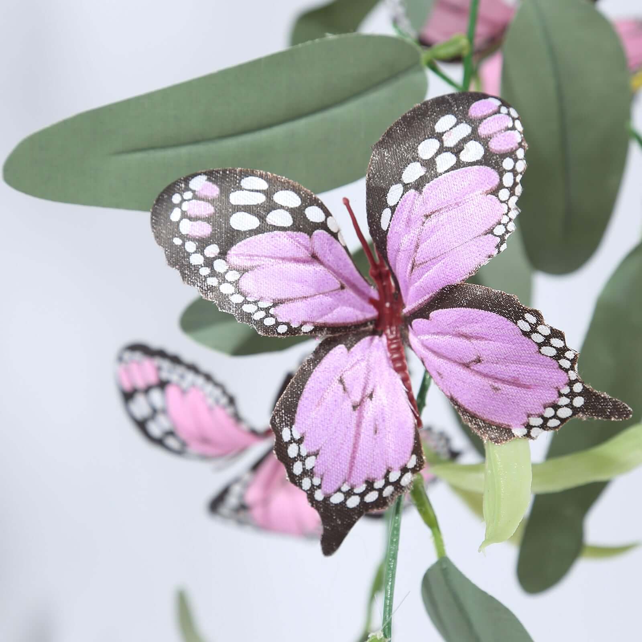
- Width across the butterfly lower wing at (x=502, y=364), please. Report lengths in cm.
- Approx. 1.9 cm.
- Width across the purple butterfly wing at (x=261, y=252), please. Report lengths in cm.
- Approx. 2.1 cm.
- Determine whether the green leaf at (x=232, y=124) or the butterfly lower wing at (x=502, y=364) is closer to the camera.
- The butterfly lower wing.
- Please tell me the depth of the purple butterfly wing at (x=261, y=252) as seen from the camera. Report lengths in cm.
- Approx. 15.8 cm.
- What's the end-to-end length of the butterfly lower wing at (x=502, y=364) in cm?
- Approx. 3.3 cm.
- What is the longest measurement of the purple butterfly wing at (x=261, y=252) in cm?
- Approx. 3.5 cm.
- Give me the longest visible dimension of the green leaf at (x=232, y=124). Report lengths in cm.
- Approx. 7.0 cm.
